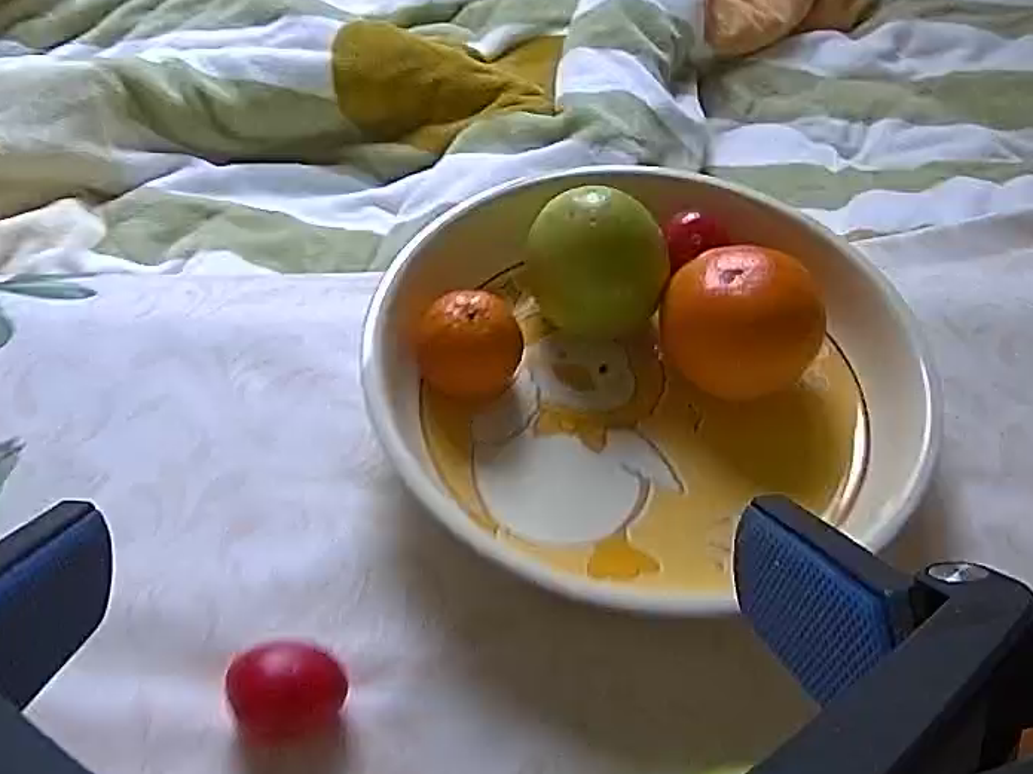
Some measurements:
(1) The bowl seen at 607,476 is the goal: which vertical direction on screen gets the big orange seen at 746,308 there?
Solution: Down.
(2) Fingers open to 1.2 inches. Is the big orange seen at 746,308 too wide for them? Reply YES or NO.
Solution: YES.
